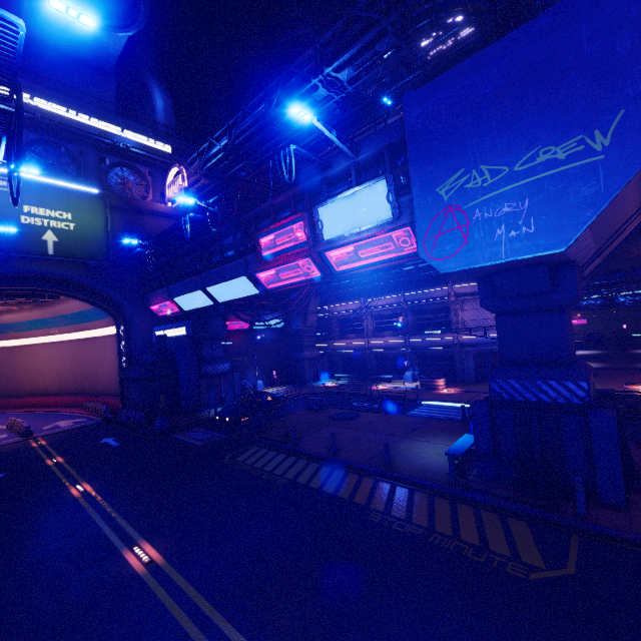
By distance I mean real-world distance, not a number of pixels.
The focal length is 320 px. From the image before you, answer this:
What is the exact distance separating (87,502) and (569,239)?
62.3 ft

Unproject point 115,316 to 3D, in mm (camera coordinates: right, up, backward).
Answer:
(-19142, 328, -29953)

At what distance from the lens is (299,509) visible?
1111cm

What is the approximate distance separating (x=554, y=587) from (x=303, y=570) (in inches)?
225

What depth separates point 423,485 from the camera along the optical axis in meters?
11.8

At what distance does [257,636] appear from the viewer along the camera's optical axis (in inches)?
257

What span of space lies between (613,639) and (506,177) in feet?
33.5

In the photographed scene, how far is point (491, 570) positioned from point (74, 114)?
3722 centimetres

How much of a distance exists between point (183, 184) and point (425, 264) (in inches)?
876

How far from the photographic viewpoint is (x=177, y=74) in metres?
48.0

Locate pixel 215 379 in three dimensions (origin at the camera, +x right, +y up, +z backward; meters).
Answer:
(-9.38, -5.25, -28.73)

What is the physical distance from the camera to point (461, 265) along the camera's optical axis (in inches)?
384

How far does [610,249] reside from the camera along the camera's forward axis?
1455 centimetres

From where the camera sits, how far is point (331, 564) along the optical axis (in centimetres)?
835

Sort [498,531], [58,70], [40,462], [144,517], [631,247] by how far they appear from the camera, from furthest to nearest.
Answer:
[58,70], [631,247], [40,462], [144,517], [498,531]

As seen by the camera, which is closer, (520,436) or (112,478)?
(520,436)

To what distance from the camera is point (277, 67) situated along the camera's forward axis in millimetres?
43938

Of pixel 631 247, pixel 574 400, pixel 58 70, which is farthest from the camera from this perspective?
pixel 58 70

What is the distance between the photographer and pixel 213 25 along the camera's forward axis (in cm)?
5275

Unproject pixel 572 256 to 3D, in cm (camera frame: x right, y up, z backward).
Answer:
(761, 192, -968)

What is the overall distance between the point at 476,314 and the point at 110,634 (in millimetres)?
30285

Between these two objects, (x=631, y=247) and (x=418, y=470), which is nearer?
(x=418, y=470)
